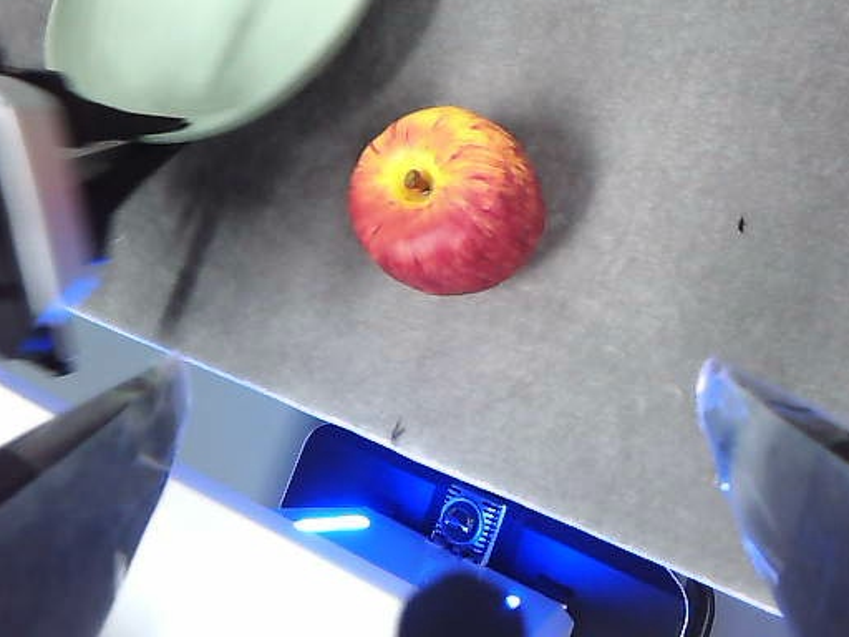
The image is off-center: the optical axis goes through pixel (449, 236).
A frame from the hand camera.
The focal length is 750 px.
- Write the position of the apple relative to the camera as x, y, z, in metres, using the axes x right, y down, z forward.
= (-0.001, -0.013, 0.260)
